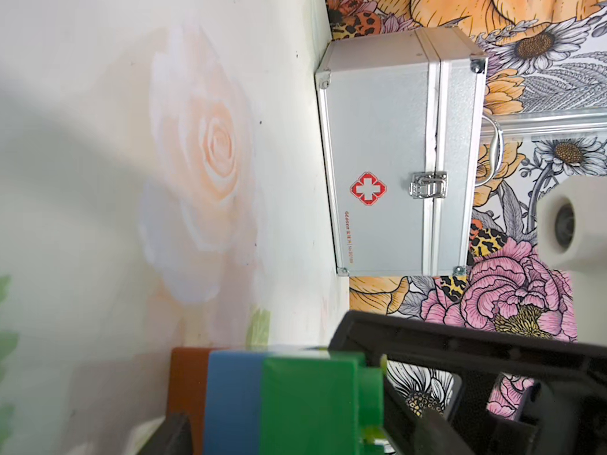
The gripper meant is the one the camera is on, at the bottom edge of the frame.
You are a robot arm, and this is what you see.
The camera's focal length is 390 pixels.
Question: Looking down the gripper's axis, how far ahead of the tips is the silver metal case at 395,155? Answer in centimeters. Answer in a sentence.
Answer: Depth-wise, along the approach, the silver metal case at 395,155 lies in front of the fingers by 34 cm.

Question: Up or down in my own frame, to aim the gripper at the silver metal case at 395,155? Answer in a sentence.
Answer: To aim directly at the silver metal case at 395,155, the end effector must shift, in its own frame, down.

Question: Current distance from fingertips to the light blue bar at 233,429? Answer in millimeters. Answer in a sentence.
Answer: The gap from the gripper tips to the light blue bar at 233,429 is around 21 mm.

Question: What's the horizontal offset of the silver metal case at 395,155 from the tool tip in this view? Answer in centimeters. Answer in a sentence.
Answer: Laterally, the silver metal case at 395,155 lies away from the gripper tips by 9 cm to the right.

